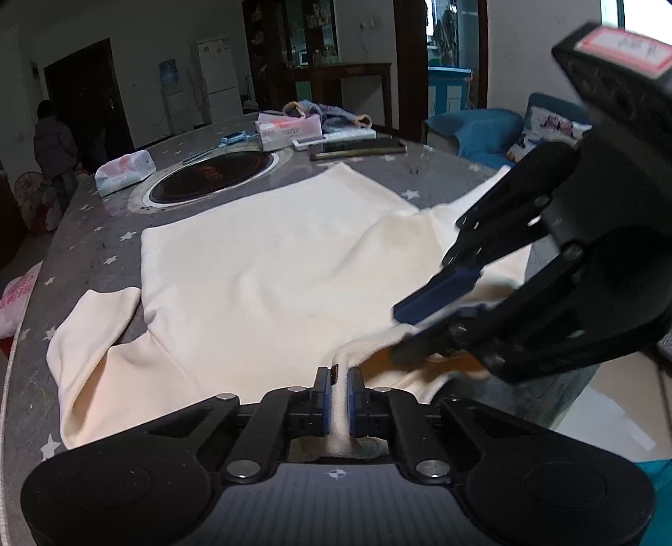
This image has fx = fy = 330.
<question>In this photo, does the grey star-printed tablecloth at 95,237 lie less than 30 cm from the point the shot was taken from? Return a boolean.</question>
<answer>false</answer>
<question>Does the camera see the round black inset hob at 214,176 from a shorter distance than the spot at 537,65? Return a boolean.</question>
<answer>true</answer>
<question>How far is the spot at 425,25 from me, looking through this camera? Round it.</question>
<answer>209 cm</answer>
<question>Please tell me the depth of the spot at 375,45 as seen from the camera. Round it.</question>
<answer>232 cm</answer>
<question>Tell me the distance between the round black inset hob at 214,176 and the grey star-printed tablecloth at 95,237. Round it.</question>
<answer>23 cm</answer>
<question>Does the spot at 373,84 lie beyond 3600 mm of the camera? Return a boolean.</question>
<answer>false</answer>
